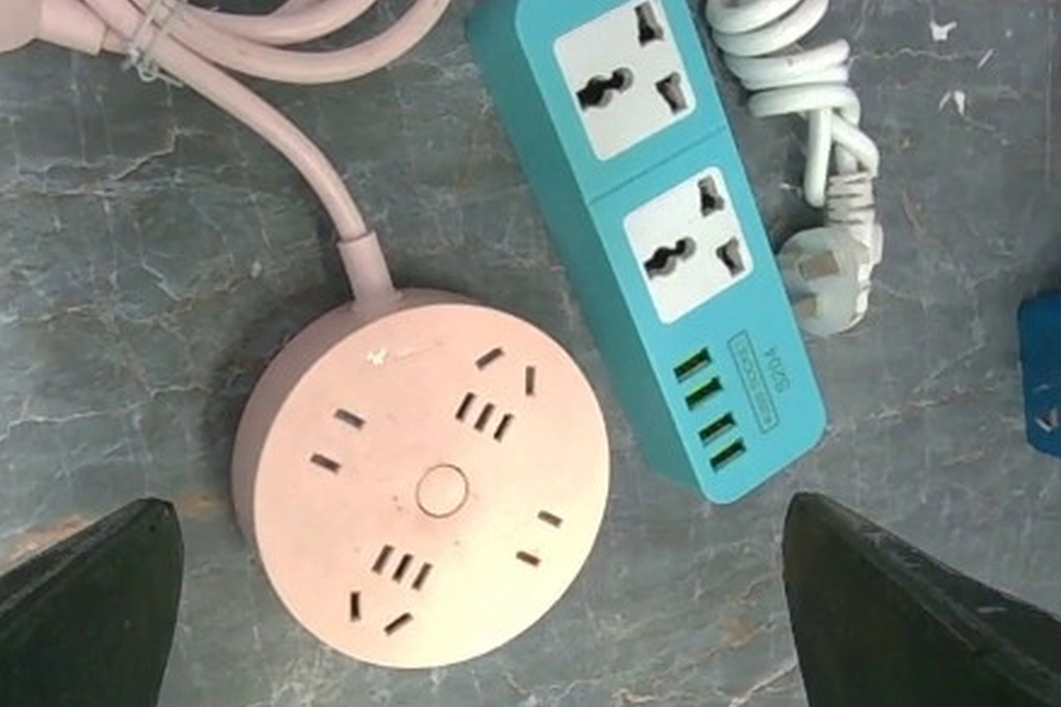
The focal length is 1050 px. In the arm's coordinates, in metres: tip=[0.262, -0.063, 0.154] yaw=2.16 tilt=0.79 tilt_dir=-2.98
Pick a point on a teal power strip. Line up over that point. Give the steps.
Teal power strip: at (585, 37)
Where the gripper would land: (295, 387)
Offset right in the picture: about 0.075 m
Offset up in the picture: about 0.086 m
Picture right, in the arm's axes = (cos(yaw), sin(yaw)) = (cos(2.16), sin(2.16)) = (-0.556, 0.831)
Picture up, in the arm's axes = (-sin(yaw), cos(yaw)) = (-0.831, -0.556)
Move = offset right * picture right + offset up * picture up = 0.075 * (-0.556, 0.831) + 0.086 * (-0.831, -0.556) = (-0.113, 0.015) m
New position = tip + move = (0.262, -0.063) + (-0.113, 0.015) = (0.149, -0.048) m
Distance to move = sqrt((-0.113)^2 + 0.015^2) = 0.114 m
Lined up before the move (within 0.02 m)? 0.114 >= 0.02, so no
